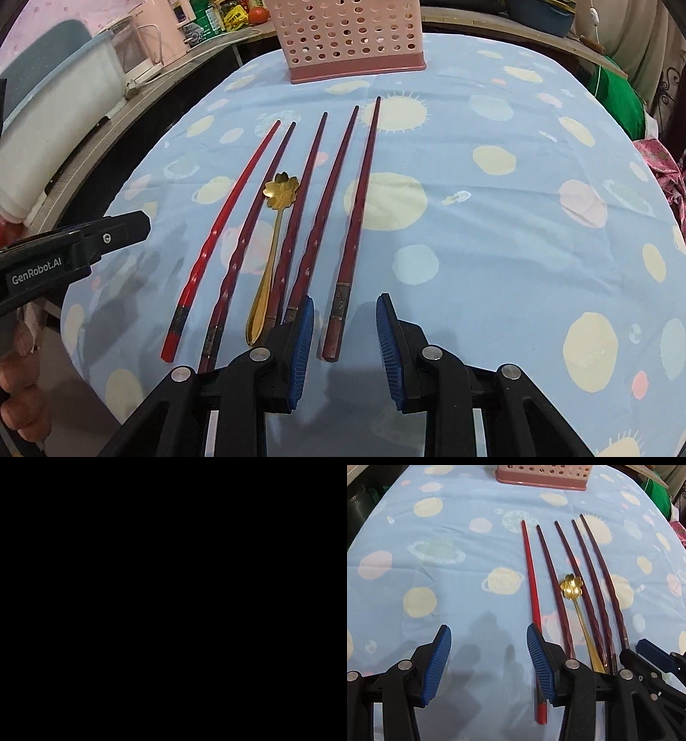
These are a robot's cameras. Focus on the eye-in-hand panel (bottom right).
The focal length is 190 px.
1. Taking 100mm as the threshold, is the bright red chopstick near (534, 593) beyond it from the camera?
yes
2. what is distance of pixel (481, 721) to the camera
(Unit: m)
roughly 0.136m
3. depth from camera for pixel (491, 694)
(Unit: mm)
roughly 149mm
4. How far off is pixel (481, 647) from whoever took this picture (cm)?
roughly 16.5cm
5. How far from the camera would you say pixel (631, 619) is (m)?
roughly 0.205m
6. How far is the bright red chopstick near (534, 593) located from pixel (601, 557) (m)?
roughly 0.118m
